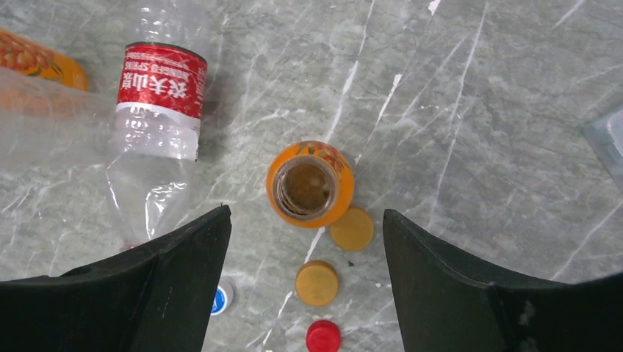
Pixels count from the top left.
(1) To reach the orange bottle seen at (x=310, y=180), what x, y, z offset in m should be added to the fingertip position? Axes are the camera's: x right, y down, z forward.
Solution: (0.002, -0.015, 0.044)
